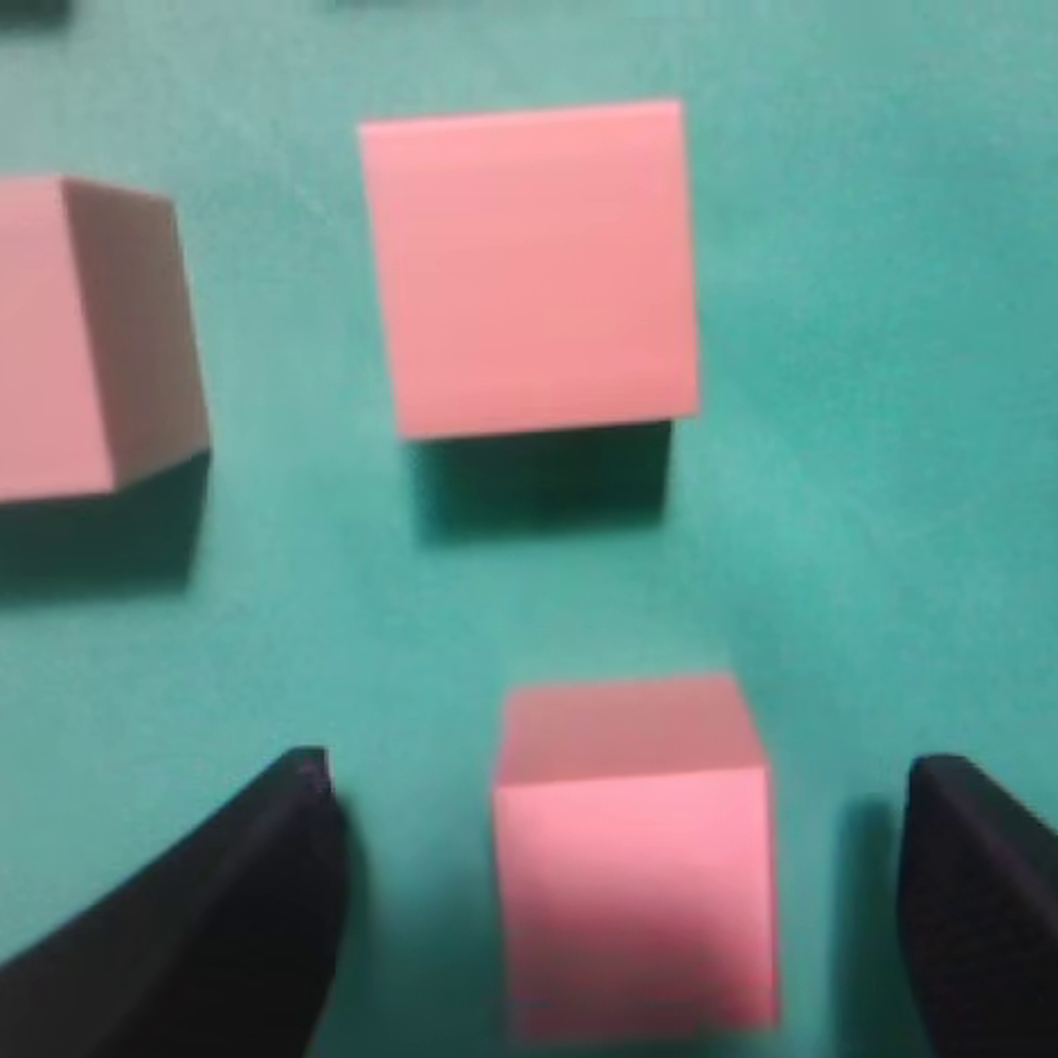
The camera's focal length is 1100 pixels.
Prompt: I'm about to grab the pink cube near (635, 788). How wide is it? No need to be exact.
Response: Roughly 3 centimeters.

Prompt: How far into the scene is the pink cube near (635, 788), counting from the camera? No need to be exact.
Response: 12 centimeters, roughly.

